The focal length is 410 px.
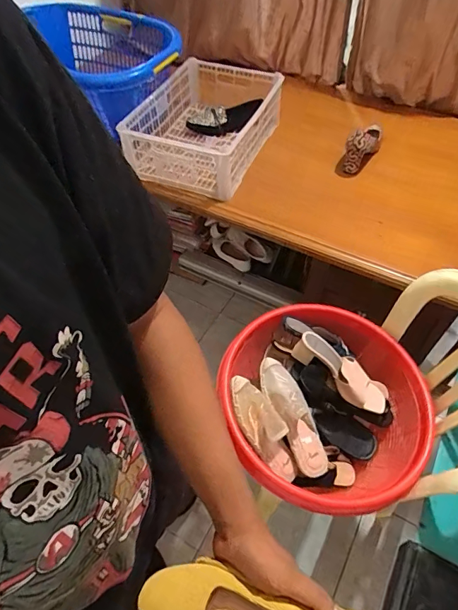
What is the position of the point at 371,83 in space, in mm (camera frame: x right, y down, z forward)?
(479, -745, 1383)

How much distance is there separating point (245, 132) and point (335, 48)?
0.556 metres

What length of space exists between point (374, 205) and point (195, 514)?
3.618ft

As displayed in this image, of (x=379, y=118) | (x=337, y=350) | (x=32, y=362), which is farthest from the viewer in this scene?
(x=379, y=118)

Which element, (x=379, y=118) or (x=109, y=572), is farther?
(x=379, y=118)

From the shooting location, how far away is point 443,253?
956 mm

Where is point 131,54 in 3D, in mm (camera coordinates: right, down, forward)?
(-328, -847, 1389)

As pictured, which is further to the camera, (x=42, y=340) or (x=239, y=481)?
(x=239, y=481)

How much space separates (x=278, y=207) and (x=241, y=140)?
236 millimetres

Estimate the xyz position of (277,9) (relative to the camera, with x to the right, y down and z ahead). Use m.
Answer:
(0.159, -0.969, 1.347)

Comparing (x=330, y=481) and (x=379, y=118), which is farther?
(x=379, y=118)

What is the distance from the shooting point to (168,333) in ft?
1.450

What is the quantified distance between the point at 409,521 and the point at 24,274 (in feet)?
4.637

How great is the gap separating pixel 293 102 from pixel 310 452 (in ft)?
3.973

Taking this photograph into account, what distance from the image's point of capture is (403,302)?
938 millimetres

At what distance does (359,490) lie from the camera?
2.927 ft

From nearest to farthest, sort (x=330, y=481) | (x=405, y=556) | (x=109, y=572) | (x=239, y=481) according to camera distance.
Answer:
1. (x=109, y=572)
2. (x=239, y=481)
3. (x=405, y=556)
4. (x=330, y=481)

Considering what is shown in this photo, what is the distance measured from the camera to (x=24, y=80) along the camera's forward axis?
0.719ft

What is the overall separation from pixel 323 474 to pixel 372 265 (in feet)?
1.575

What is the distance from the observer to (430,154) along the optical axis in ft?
3.904

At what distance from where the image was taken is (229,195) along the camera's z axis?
3.633ft

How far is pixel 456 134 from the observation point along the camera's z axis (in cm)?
123.8

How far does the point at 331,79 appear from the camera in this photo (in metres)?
1.480
